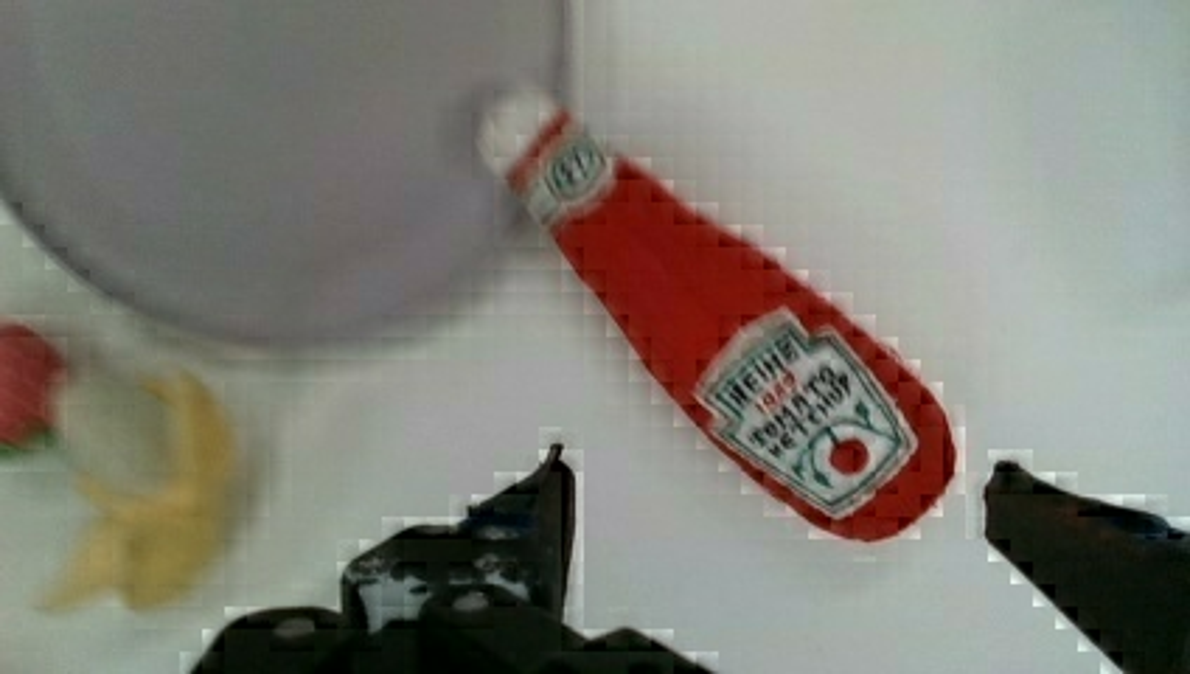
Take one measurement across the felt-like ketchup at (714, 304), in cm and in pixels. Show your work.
Real size ≈ 5.9 cm
Endpoints: (656, 378), (757, 250)
Apparent size = √((757 − 656)² + (378 − 250)²) = 163 px
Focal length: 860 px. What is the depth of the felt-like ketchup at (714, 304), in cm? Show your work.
Depth = focal length × real size / apparent size = 860 × 5.9 / 163 = 31.1 cm
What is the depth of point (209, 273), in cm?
33.6
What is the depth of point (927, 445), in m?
0.30
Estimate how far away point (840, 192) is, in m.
0.35
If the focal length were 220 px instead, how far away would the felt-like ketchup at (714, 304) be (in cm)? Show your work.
Depth = focal length × real size / apparent size = 220 × 5.9 / 163 = 8.0 cm
